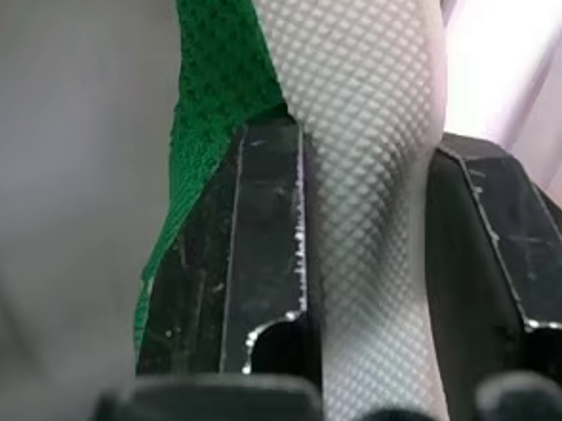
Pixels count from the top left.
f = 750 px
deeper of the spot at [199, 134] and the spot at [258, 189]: spot at [199, 134]
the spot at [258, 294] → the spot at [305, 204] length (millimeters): 12
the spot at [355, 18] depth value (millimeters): 82
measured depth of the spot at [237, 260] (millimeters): 68
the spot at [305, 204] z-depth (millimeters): 73
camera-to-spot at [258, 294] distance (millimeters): 65
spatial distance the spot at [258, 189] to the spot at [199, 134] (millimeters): 38
